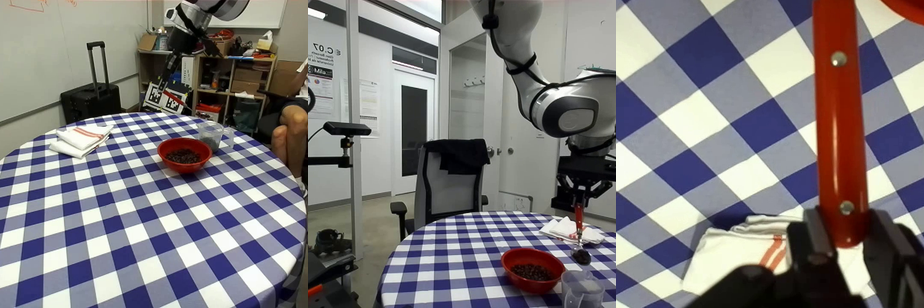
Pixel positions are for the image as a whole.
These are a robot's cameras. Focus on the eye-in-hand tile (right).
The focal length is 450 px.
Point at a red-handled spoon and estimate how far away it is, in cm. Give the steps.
Position in the image: (839, 110)
Edges: (815, 109), (861, 107)
Apparent size = sqrt((861 - 815)**2 + (109 - 107)**2) = 46 px
Physical size ~ 1.6 cm
Depth = focal length * physical size / apparent size = 450 * 1.6 / 46 = 15.7 cm
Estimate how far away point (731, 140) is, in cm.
38.7
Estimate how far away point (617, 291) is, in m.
0.533
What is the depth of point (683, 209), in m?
0.442
